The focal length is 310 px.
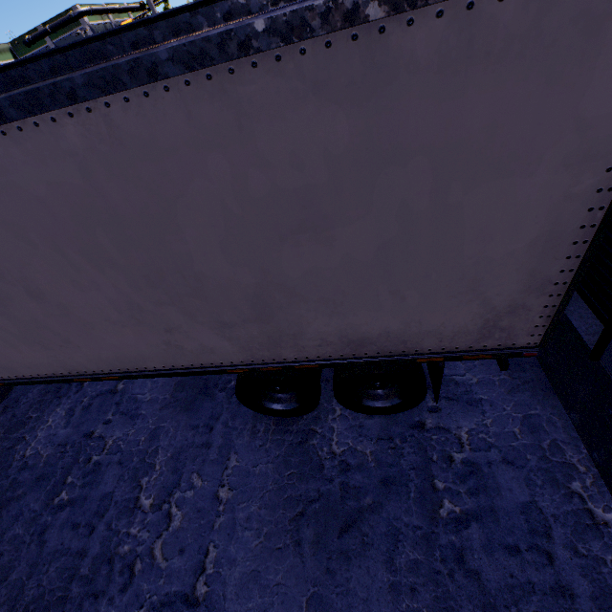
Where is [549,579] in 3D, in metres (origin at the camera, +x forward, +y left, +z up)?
(2.64, -2.10, -2.36)

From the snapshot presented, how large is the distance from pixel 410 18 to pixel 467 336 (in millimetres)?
2304

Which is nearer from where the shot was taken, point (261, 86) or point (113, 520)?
point (261, 86)

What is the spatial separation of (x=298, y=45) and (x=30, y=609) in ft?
19.1

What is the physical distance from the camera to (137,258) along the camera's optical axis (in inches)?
94.4

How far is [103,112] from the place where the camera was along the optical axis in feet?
5.50

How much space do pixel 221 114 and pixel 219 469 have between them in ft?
13.1

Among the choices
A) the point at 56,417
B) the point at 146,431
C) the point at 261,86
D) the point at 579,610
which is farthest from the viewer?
the point at 56,417

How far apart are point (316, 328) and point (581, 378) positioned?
249cm

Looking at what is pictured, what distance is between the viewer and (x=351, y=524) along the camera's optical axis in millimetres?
3244

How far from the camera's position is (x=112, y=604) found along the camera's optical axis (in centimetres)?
325

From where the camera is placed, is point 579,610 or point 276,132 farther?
point 579,610

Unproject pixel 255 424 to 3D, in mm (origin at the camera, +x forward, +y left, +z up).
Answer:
(4320, 709, -1667)

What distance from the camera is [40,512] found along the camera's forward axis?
13.7ft

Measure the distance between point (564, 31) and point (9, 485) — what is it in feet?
24.7

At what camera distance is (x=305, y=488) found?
3594 mm

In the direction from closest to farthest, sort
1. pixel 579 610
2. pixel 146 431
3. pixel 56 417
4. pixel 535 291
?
pixel 535 291 < pixel 579 610 < pixel 146 431 < pixel 56 417

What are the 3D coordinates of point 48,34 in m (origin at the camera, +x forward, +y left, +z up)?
(52.12, 43.90, 46.18)

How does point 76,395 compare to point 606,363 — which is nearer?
point 606,363

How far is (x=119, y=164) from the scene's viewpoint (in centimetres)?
188

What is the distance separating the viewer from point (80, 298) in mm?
2785

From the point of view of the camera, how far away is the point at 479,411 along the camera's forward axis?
147 inches

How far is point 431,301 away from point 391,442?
6.88ft
